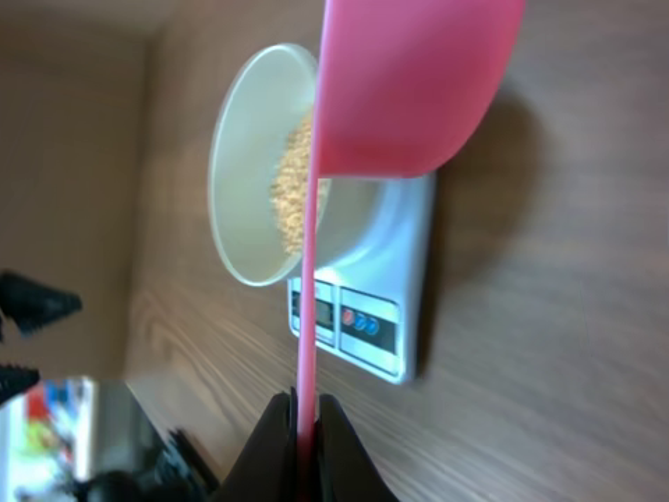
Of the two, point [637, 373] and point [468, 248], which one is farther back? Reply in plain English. Point [468, 248].
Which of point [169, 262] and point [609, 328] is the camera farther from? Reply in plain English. It's point [169, 262].
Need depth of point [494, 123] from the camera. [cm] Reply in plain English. Looks like 28.7 centimeters.
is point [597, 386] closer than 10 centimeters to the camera No
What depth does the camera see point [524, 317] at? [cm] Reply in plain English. Approximately 26.7 centimeters.
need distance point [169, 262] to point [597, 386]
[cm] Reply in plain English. They're about 70.3 centimeters apart.
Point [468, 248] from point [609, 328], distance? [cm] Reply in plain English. Roughly 9.2 centimeters in a straight line.
